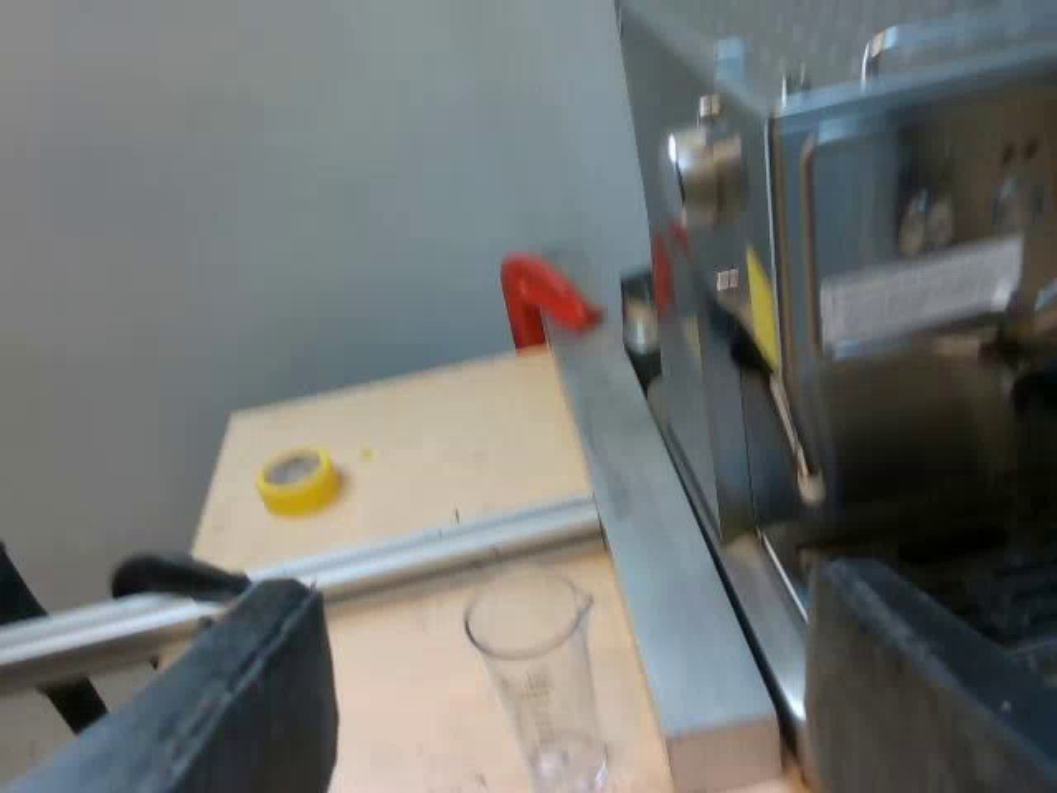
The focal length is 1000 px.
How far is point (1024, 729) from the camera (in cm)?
8.0
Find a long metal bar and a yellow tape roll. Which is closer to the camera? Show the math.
Long metal bar: at (86, 640), depth ≈ 62.2 cm
Yellow tape roll: at (299, 483), depth ≈ 70.3 cm
Depths: 62.2 < 70.3
Answer: long metal bar
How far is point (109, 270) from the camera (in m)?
0.850
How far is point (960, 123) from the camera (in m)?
0.308
